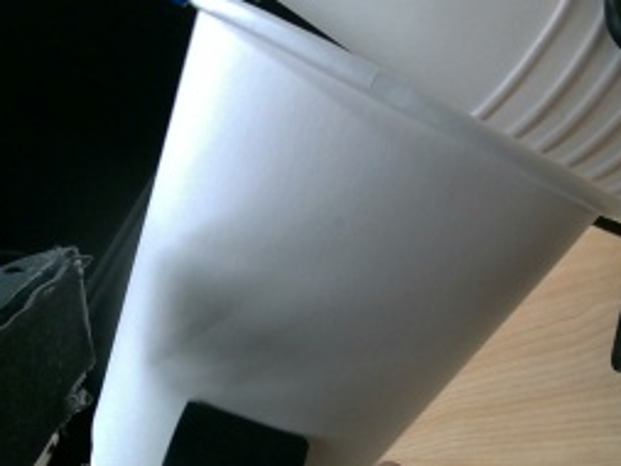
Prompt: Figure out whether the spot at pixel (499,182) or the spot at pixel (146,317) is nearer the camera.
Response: the spot at pixel (499,182)

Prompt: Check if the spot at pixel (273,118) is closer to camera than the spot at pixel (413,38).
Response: yes

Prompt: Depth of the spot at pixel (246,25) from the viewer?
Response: 0.067 m

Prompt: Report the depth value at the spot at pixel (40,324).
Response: 0.084 m

